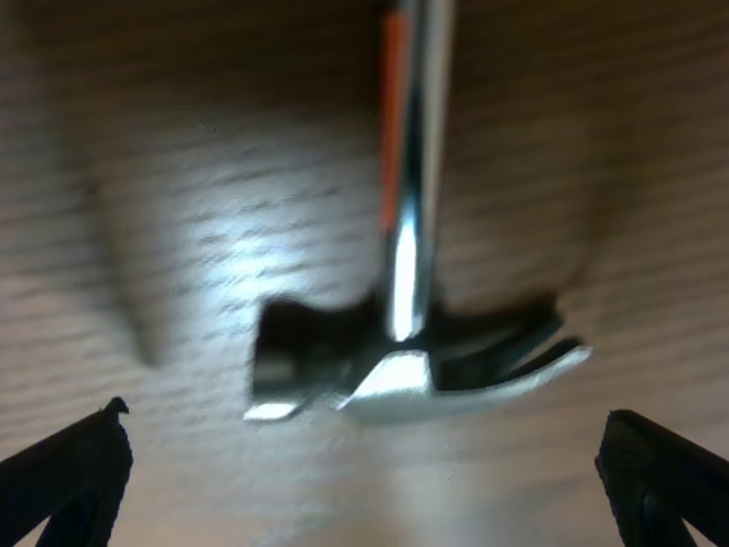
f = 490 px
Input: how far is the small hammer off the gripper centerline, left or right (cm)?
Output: 0.8 centimeters right.
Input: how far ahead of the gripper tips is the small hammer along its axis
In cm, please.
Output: Roughly 1.2 centimeters.
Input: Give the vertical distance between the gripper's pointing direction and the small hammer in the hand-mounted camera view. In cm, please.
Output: 1.3 centimeters up.
